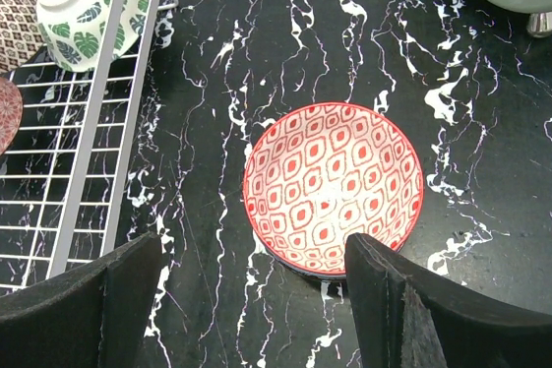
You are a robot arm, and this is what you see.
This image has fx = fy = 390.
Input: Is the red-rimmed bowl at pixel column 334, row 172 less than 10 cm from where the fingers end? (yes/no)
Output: no
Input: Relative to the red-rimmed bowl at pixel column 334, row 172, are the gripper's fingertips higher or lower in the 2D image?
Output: lower
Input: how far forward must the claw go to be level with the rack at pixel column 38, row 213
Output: 17.4 cm
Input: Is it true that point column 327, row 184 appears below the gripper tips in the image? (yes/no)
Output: no
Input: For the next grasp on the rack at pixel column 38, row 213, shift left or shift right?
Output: left
